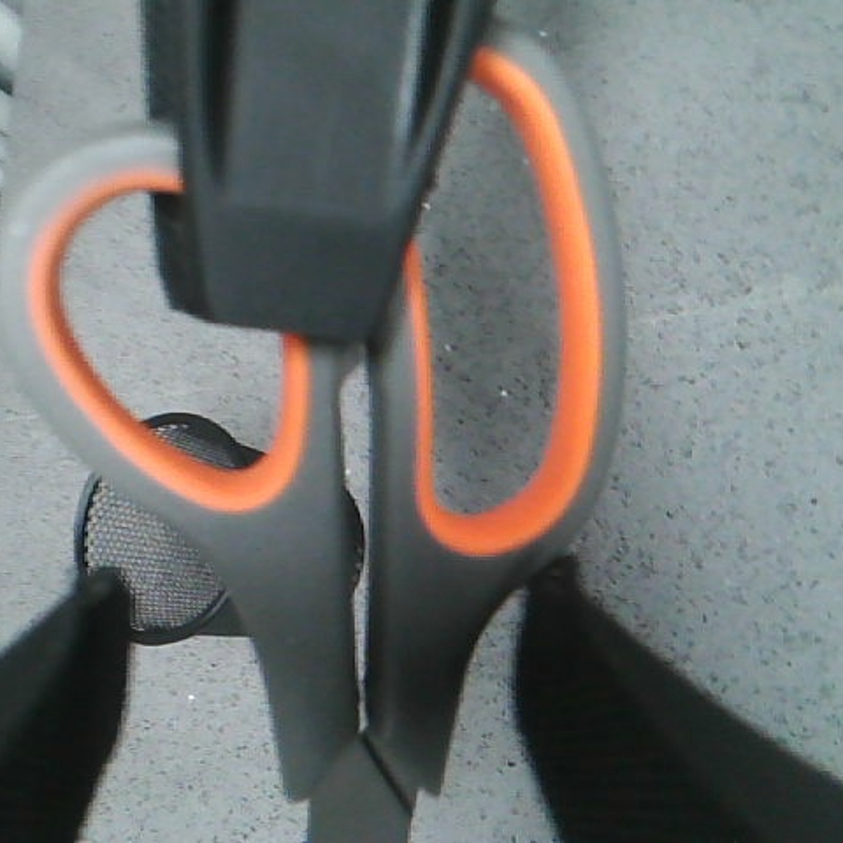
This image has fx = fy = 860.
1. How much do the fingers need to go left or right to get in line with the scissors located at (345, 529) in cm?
right: 0.3
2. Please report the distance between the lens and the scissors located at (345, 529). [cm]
11.5
